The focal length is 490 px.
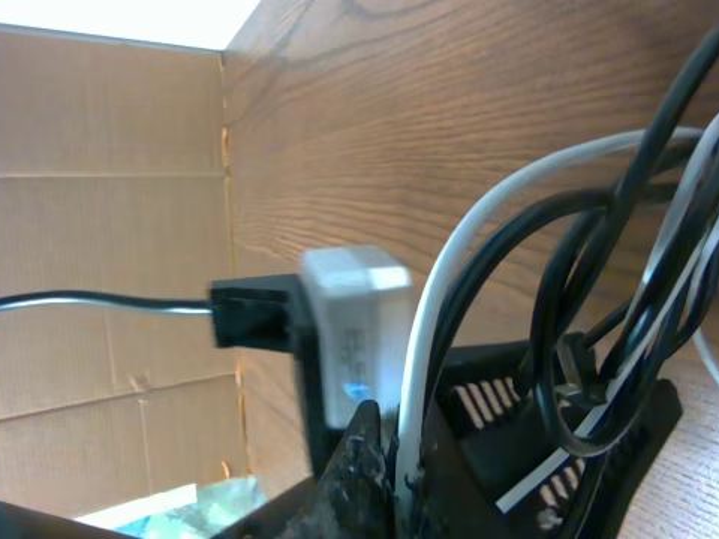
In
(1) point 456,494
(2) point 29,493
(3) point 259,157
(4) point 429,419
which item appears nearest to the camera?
(1) point 456,494

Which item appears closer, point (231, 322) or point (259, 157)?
point (231, 322)

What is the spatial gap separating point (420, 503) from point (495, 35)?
11.16 inches

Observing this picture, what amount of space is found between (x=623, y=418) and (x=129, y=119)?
2.917 feet

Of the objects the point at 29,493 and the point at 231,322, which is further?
the point at 29,493

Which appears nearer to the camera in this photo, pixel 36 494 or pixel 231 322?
pixel 231 322

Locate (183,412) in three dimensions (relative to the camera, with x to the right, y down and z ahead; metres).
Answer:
(-0.330, 0.269, 0.931)

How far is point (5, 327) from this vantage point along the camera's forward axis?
794 mm

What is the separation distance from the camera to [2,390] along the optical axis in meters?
0.803

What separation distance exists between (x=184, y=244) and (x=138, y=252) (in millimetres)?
77

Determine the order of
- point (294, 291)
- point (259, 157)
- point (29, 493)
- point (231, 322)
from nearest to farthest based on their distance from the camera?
point (294, 291) → point (231, 322) → point (259, 157) → point (29, 493)

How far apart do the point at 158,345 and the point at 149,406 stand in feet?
0.378

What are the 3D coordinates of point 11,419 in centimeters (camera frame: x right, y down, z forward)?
(-56.4, 24.5, 81.4)

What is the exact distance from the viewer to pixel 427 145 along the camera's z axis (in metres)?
0.347

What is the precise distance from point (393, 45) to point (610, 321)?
27.1cm

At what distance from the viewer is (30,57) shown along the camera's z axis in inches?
30.16

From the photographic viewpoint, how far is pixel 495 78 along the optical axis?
0.281 meters

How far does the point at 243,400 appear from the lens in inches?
37.85

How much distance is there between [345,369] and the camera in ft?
0.405

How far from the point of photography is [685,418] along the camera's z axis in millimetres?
198

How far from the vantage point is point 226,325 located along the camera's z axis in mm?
150

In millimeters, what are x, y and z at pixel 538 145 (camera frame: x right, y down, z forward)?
(97, -67, 257)

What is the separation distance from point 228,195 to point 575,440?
86.5 centimetres
